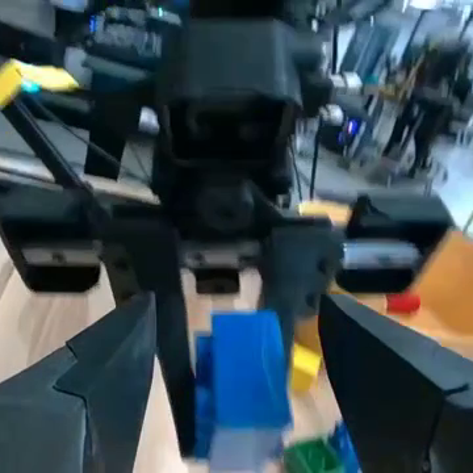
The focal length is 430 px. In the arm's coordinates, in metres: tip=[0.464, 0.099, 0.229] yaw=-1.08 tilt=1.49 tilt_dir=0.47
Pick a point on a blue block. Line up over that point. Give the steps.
Blue block: pixel (242, 375)
Spot straight below the gripper: (206, 399)
Error right in the picture ~ 0.010 m
Error up in the picture ~ 0.005 m
Picture right, in the arm's axes = (cos(yaw), sin(yaw)) = (cos(-1.08), sin(-1.08)) = (0.471, -0.882)
Picture up, in the arm's axes = (-sin(yaw), cos(yaw)) = (0.882, 0.471)
Move = error right * picture right + error up * picture up = 0.010 * (0.471, -0.882) + 0.005 * (0.882, 0.471) = (0.009, -0.006) m
New position = tip + move = (0.464, 0.099) + (0.009, -0.006) = (0.473, 0.093) m
Distance to move = sqrt(0.009**2 + (-0.006)**2) = 0.011 m
Lined up already (within 0.02 m)? 0.011 < 0.02, so yes
